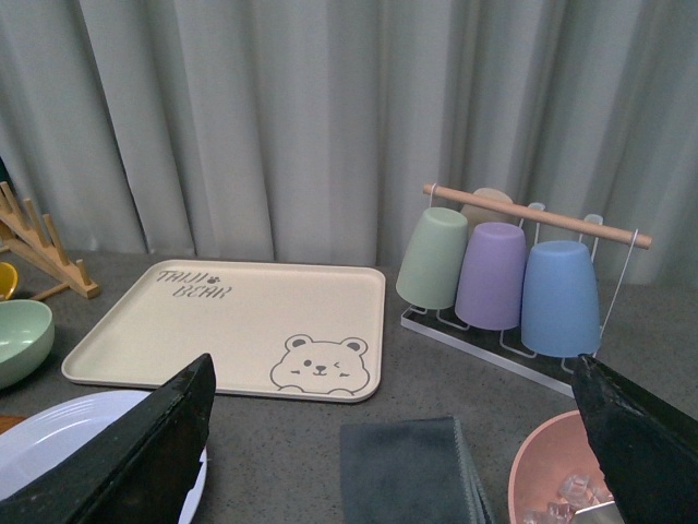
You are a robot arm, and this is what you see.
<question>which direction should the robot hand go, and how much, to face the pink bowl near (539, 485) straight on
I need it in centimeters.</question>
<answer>right: 14.0 and down: 24.7</answer>
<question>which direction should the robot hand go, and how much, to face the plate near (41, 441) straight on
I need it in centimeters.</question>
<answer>left: 29.7 and down: 27.3</answer>
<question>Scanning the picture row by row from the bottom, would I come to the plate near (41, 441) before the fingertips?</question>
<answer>yes</answer>
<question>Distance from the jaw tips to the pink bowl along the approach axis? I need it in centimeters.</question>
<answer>13.2</answer>
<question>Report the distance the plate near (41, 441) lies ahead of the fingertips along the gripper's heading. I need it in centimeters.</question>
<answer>19.0</answer>
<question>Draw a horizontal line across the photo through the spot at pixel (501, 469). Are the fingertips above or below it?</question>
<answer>above</answer>
